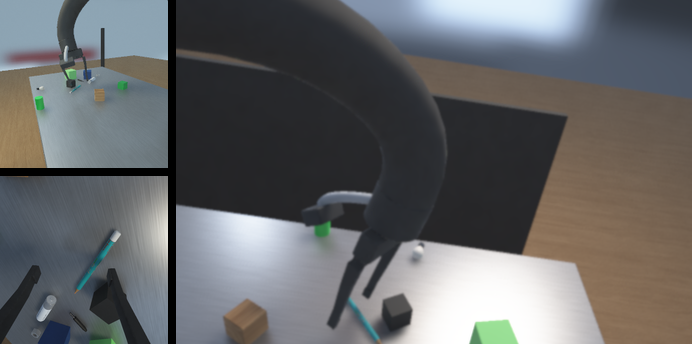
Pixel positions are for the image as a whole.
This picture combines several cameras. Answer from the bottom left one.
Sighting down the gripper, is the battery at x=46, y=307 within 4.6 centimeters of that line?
No
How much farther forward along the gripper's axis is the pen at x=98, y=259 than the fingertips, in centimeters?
1.9 centimeters.
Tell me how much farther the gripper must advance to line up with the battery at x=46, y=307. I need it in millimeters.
I'd say 6 millimeters.
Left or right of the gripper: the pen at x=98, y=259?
Right, no doubt.
